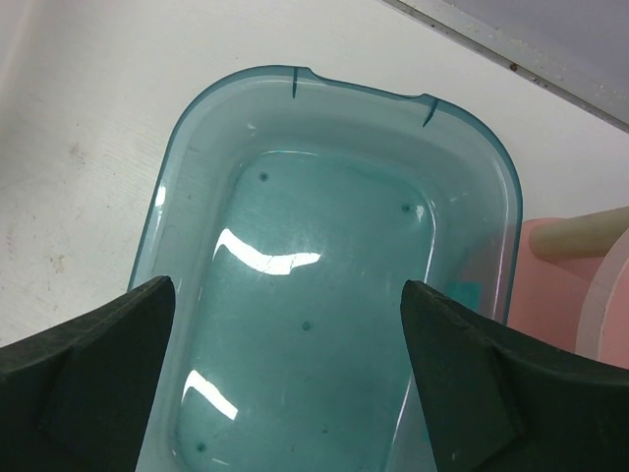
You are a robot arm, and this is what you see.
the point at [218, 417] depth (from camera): 0.356 meters.
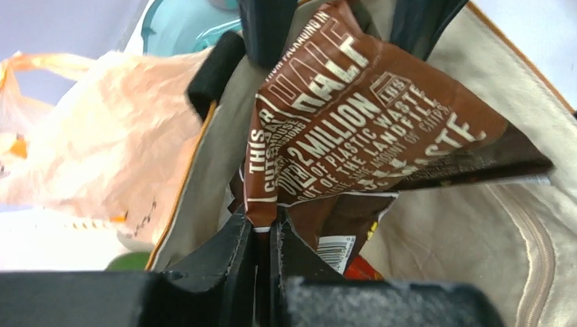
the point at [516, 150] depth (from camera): 0.130 meters.
